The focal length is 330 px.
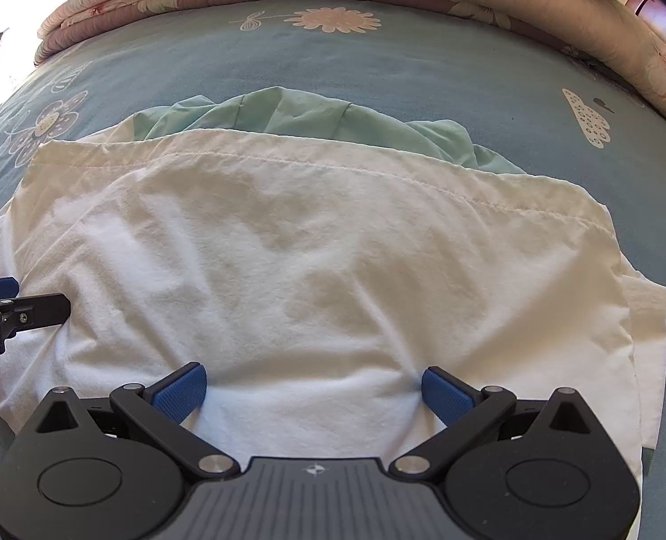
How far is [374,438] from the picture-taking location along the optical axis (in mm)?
124

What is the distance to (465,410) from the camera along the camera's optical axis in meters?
0.09

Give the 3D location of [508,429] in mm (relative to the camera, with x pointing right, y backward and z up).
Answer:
(51, -78, -44)

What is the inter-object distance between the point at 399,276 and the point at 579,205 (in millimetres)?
134

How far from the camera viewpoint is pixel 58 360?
135mm

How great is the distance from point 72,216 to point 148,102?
0.617 ft

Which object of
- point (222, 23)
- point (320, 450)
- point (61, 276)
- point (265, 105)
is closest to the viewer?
point (320, 450)

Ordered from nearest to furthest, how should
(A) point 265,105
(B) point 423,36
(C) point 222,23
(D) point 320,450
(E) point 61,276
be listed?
(D) point 320,450
(E) point 61,276
(A) point 265,105
(B) point 423,36
(C) point 222,23

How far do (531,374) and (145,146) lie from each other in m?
0.29

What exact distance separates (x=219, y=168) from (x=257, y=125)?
2.19 inches

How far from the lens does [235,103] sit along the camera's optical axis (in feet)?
0.74

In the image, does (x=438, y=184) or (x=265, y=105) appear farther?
(x=265, y=105)

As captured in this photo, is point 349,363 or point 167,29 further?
point 167,29

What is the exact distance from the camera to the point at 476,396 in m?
0.09

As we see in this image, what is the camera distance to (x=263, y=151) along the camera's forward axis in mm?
192

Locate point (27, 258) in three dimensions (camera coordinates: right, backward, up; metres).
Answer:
(-0.238, -0.180, 0.015)

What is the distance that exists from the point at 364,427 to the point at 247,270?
0.293ft

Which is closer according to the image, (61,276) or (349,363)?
(349,363)

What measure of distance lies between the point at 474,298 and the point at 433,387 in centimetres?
5.2

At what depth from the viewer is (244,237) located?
166 mm

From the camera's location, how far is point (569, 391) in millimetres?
76

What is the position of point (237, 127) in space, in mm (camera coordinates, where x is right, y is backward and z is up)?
(-68, -221, 105)

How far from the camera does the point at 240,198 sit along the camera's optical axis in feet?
0.58
